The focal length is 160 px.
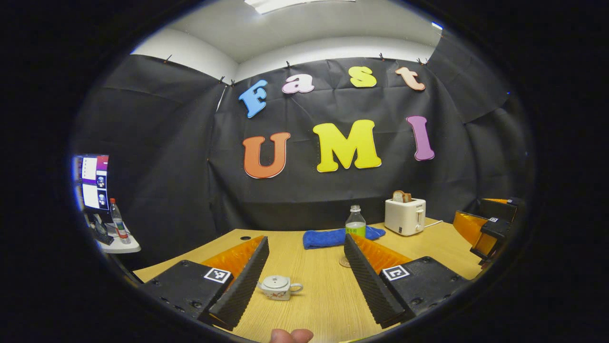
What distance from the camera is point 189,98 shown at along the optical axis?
0.722 m

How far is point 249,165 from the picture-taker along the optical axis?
86.1 cm

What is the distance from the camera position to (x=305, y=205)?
0.751 m

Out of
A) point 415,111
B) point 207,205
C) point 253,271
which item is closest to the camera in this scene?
point 253,271

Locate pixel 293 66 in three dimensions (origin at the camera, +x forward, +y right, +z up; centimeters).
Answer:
(93.3, -9.5, 99.7)

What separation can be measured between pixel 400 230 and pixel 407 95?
0.870 m

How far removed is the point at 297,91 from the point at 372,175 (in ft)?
2.511

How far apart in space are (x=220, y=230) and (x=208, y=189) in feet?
1.014

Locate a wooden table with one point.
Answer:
(314, 304)

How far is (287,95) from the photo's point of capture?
89.1 centimetres

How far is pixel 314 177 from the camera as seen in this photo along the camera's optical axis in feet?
2.525

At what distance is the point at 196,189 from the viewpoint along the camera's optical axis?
29.96 inches

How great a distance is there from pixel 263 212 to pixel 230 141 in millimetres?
563

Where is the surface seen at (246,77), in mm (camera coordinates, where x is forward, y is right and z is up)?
(1094, -565, 1060)

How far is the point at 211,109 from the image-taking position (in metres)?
0.916

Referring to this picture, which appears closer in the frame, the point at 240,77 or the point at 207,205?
the point at 207,205

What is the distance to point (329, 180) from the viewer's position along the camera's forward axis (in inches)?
29.56

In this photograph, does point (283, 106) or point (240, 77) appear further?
point (240, 77)
